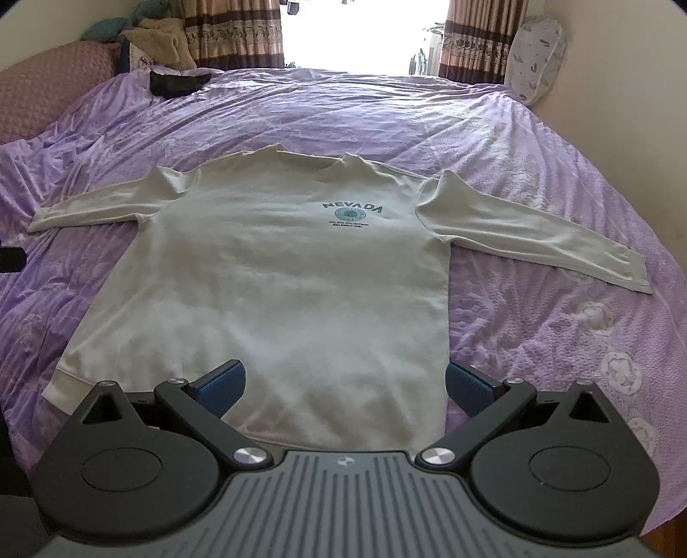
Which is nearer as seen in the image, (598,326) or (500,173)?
(598,326)

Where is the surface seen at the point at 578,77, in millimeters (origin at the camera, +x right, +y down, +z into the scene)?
(1239, -1157, 1136)

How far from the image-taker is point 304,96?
3.045 ft

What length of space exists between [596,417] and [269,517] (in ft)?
0.275

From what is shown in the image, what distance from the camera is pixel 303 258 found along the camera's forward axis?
41.1cm

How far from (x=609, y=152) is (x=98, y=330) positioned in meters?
1.887

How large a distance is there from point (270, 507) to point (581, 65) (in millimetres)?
2059

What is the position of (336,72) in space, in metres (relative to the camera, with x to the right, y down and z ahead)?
(-0.071, -0.983, 1.221)

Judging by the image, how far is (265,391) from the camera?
278 millimetres

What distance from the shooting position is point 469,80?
162.9cm

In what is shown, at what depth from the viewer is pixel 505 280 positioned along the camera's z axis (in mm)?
389

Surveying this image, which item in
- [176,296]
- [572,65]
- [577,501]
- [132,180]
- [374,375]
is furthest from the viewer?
[572,65]

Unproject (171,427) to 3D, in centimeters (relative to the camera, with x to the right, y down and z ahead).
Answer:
(-5.1, 3.9, 7.4)

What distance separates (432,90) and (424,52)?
4.261ft

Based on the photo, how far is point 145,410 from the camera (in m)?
0.075

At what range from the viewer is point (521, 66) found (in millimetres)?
1405

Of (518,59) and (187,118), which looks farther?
(518,59)

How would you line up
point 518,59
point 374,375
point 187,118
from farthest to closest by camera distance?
point 518,59, point 187,118, point 374,375

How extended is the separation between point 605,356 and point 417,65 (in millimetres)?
2595

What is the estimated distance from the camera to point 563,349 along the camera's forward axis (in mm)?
307

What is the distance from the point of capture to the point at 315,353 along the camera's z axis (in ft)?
1.029

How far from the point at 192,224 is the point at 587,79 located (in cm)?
191.5

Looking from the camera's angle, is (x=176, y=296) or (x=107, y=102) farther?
(x=107, y=102)
